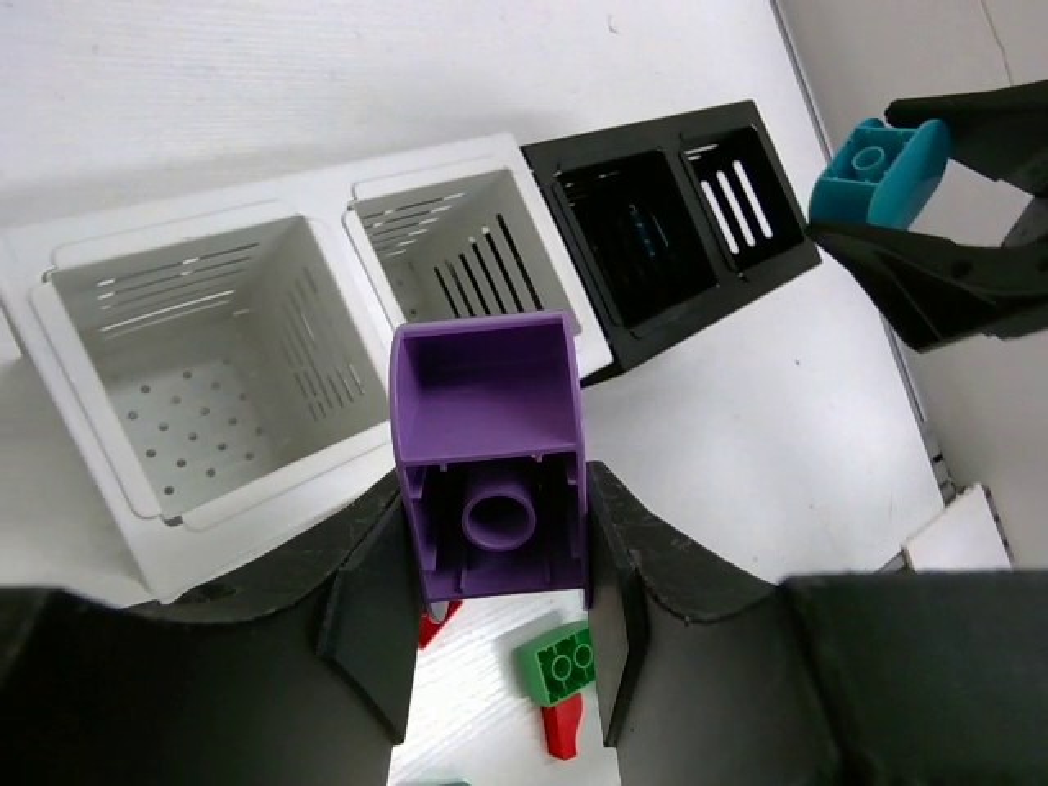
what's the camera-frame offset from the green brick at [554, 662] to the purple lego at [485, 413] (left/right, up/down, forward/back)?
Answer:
Left by 2.2 cm, up by 14.1 cm, back by 23.3 cm
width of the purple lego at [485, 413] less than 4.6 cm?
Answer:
Yes
